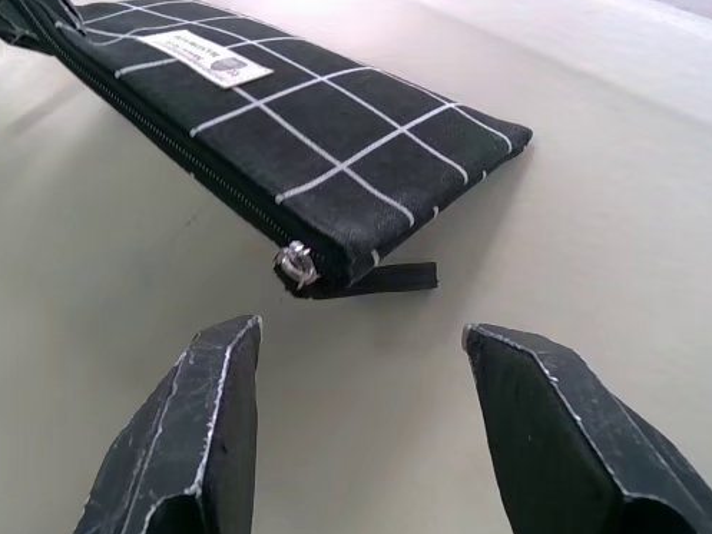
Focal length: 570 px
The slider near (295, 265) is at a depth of 6 in.
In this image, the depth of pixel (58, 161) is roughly 10 in.
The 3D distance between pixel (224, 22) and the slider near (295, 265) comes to 6 in.
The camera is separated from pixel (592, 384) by 3 in.
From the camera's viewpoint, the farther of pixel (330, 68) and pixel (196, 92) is pixel (330, 68).
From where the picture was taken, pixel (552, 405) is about 3 in away.
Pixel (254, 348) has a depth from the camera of 3 in.
